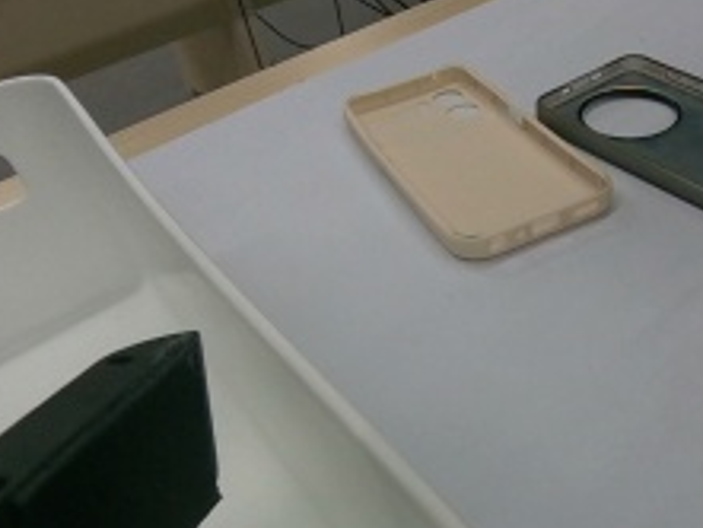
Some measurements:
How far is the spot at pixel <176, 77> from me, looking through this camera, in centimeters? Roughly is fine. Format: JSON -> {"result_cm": 237}
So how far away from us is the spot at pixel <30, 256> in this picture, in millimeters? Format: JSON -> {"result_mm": 273}
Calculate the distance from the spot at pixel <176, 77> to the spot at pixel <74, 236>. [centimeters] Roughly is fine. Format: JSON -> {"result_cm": 222}
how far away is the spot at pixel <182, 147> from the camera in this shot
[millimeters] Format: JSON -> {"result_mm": 438}
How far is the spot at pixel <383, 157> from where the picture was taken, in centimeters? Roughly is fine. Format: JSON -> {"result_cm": 36}
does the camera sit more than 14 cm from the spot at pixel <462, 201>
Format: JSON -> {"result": true}
